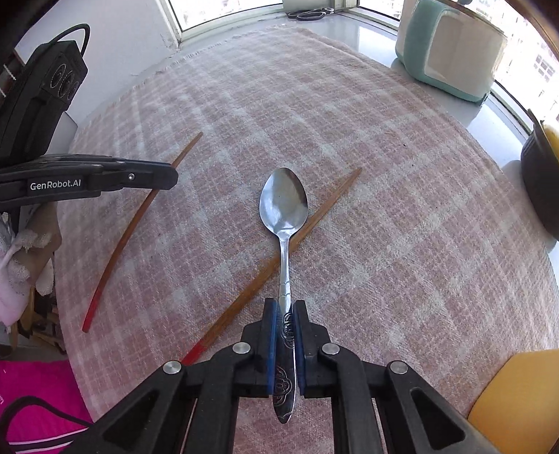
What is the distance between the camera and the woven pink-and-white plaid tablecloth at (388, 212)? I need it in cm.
15.1 centimetres.
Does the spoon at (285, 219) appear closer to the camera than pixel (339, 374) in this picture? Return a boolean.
False
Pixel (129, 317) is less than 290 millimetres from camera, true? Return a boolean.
True
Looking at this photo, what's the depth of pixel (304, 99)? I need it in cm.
20.9 centimetres.
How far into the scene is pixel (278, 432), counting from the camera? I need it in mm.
101 millimetres.
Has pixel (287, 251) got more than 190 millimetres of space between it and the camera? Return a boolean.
False
